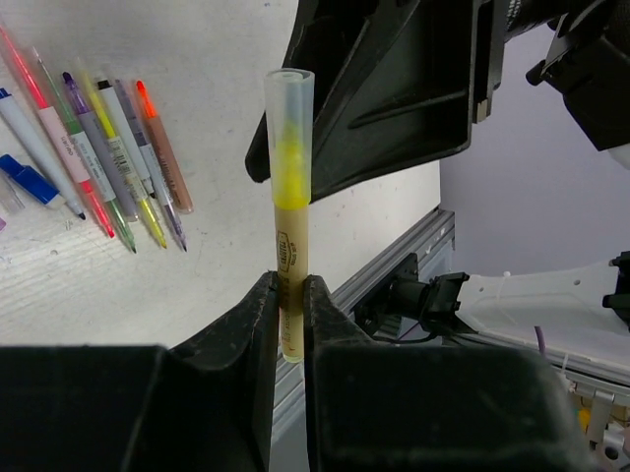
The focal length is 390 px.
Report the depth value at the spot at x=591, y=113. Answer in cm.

around 20.8 cm

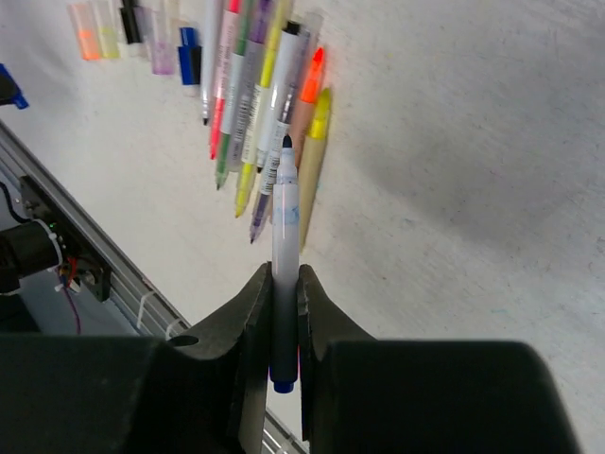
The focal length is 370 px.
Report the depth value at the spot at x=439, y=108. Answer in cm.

around 16.4 cm

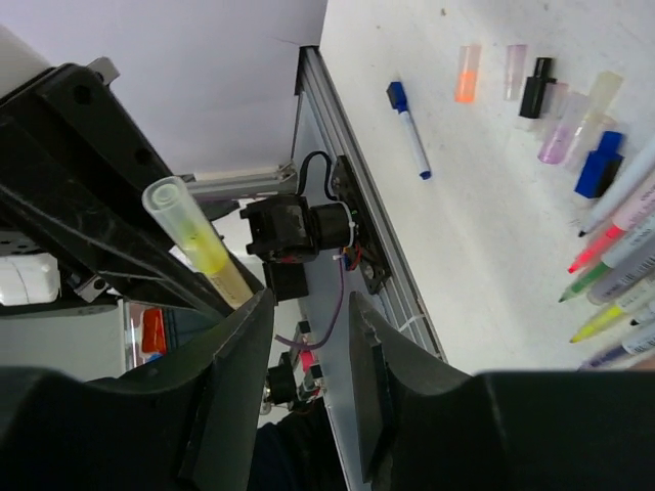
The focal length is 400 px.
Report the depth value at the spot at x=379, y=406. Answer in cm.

around 6.6 cm

